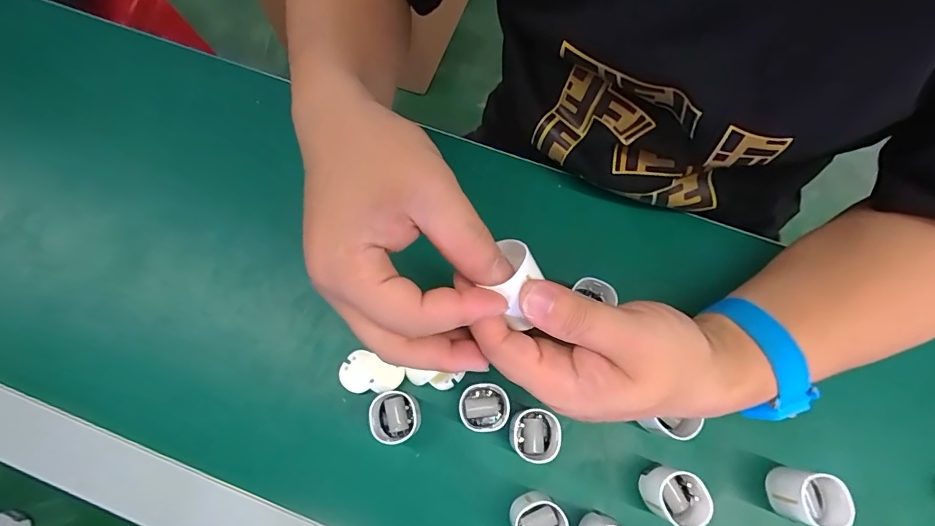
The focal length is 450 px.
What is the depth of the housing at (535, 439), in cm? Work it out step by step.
Opposite edges: (536, 408), (536, 464)
Physical size ≈ 3.6 cm
Apparent size = 464 − 408 = 56 px
Distance = focal length × physical size / apparent size = 450 × 3.6 / 56 = 28.9 cm
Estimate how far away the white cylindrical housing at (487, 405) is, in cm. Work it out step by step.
Opposite edges: (458, 408), (510, 408)
Physical size ≈ 3.4 cm
Apparent size = 510 − 458 = 52 px
Distance = focal length × physical size / apparent size = 450 × 3.4 / 52 = 29.4 cm
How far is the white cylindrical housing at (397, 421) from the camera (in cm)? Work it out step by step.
Opposite edges: (394, 390), (394, 445)
Physical size ≈ 3.5 cm
Apparent size = 445 − 390 = 55 px
Distance = focal length × physical size / apparent size = 450 × 3.5 / 55 = 28.6 cm
